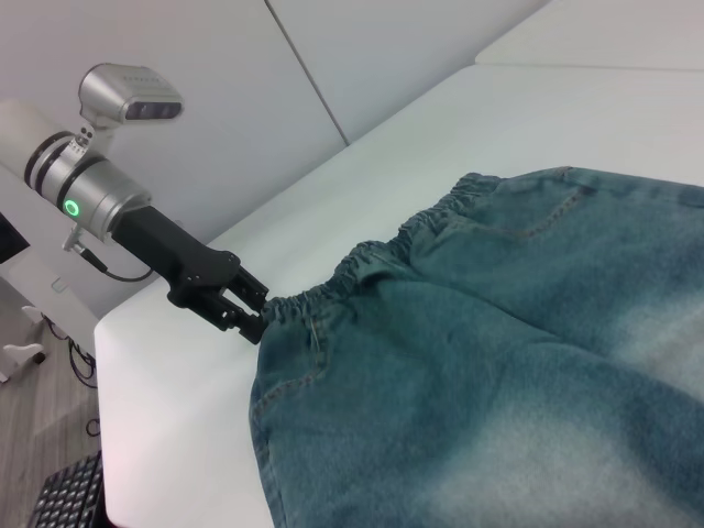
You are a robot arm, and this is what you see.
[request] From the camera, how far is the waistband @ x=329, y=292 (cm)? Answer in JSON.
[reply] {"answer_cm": 53.9}
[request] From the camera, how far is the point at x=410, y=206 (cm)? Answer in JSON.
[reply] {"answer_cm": 63.9}
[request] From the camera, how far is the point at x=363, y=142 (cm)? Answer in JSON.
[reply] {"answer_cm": 87.3}
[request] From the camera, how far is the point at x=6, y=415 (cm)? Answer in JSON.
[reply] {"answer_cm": 267.0}
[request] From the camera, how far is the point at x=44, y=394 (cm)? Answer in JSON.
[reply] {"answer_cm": 263.3}
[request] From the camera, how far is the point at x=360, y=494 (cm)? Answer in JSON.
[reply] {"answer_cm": 35.9}
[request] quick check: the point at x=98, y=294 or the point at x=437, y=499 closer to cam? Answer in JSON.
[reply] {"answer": "point at x=437, y=499"}
